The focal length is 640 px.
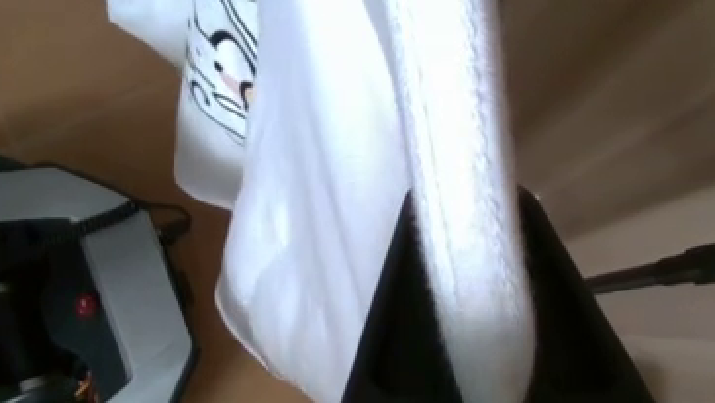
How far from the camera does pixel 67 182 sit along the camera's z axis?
0.977 metres

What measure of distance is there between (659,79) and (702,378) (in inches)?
19.15

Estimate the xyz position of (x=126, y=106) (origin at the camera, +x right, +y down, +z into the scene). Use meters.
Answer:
(-0.417, -0.172, 1.192)

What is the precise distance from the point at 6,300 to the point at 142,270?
0.613 feet

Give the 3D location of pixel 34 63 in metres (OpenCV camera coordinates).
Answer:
(-0.571, -0.244, 1.180)

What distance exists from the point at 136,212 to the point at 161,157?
0.774 ft

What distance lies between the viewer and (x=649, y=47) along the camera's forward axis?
2.529 feet

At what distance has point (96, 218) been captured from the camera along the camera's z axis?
96.4cm

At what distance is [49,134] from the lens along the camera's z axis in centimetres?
116.5

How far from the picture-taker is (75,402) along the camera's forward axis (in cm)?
97.0

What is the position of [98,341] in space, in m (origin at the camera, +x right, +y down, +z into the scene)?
(-0.370, 0.202, 0.936)

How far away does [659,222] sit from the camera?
880 mm

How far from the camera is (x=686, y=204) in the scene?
31.97 inches

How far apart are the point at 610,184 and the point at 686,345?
0.280 m

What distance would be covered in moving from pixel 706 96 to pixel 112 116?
0.974 metres

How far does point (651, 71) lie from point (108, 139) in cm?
91.4

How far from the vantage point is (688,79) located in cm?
73.1

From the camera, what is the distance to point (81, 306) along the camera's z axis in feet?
3.101
